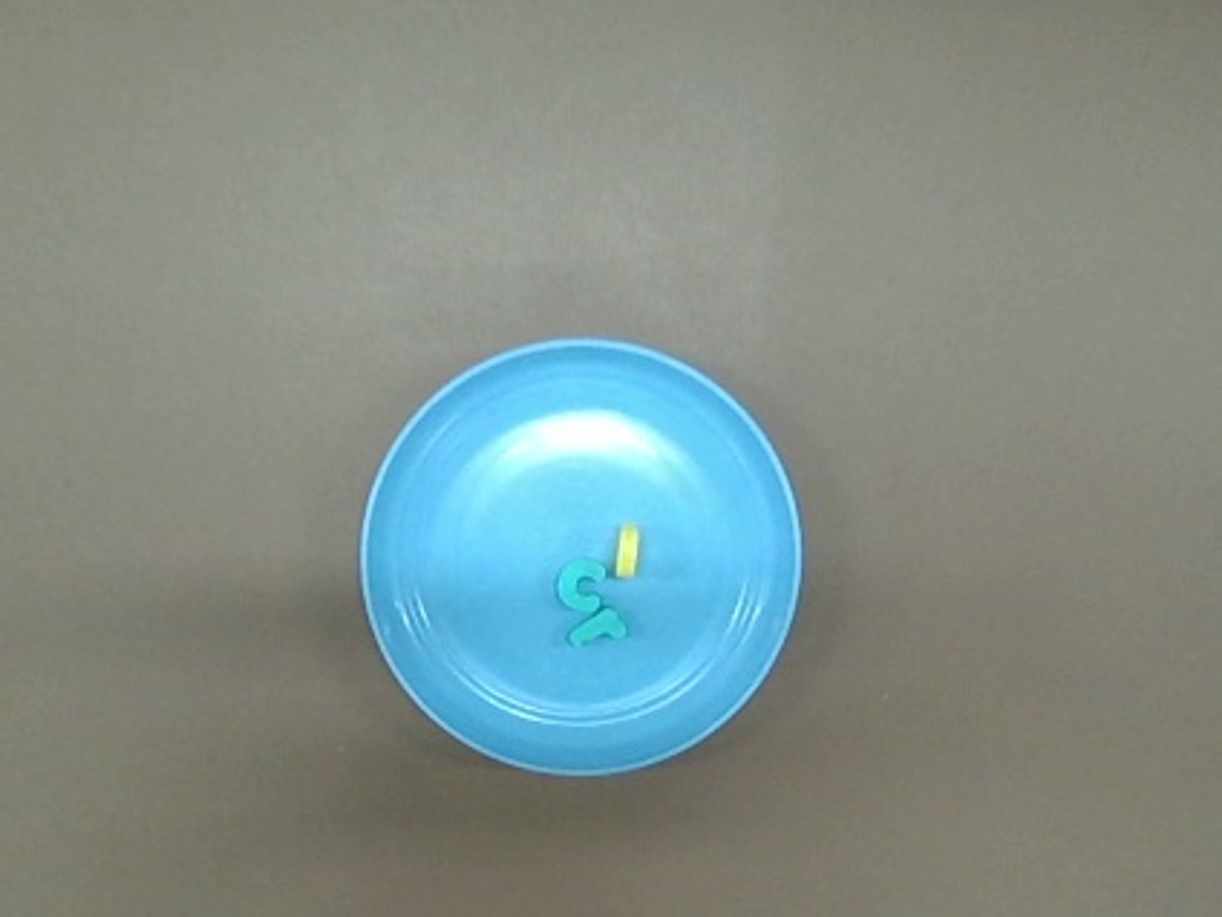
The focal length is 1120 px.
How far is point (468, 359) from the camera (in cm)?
50.7
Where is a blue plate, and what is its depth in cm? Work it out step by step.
Location: (508, 647)
Endpoints: (361, 557), (802, 557)
Size in pixels = 802 − 361 = 441 px
Actual size ≈ 19.8 cm
Depth = focal length × actual size / size in pixels = 1120 × 19.8 / 441 = 50.3 cm
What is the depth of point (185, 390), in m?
0.505
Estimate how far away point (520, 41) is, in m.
0.487
